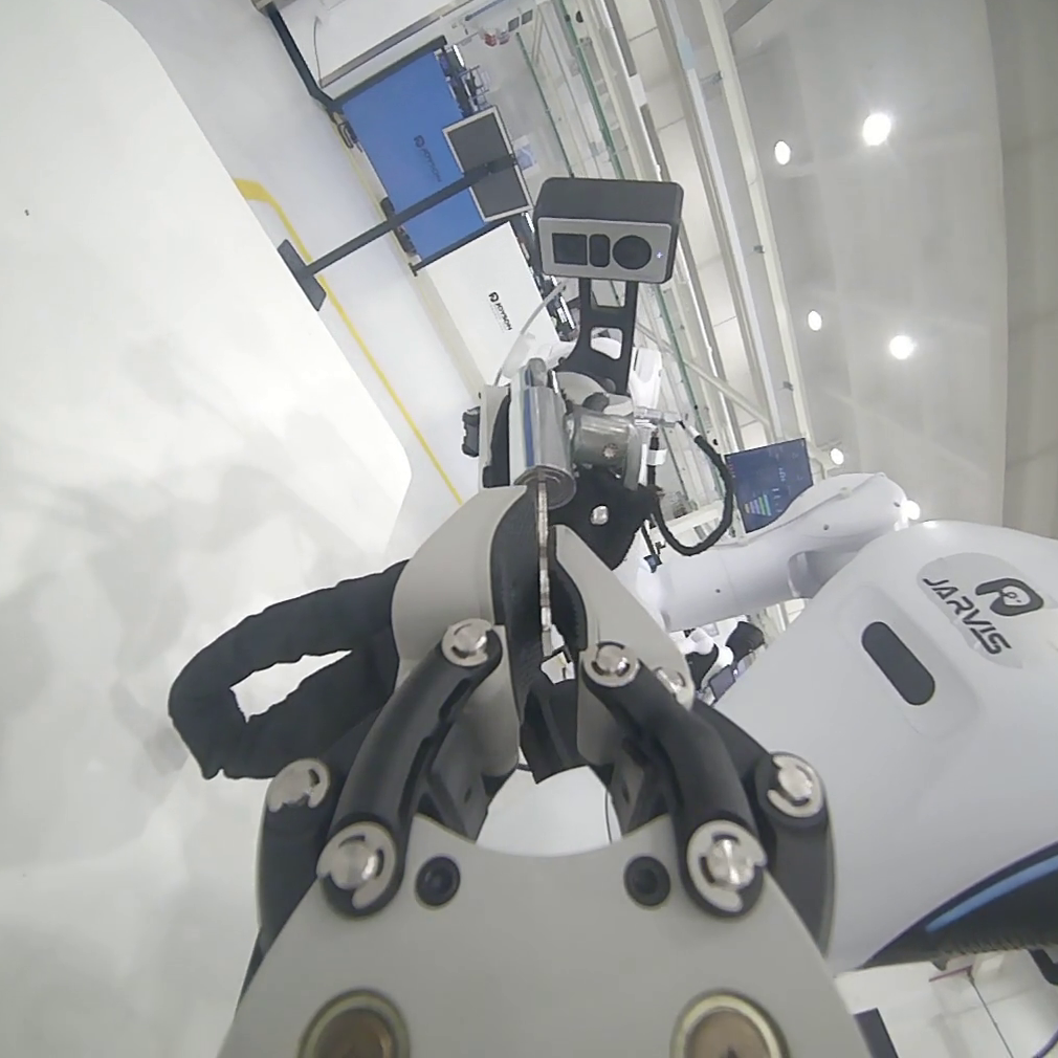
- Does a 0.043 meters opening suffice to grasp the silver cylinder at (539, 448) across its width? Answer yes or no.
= yes
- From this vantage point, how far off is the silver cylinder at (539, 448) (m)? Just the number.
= 0.152
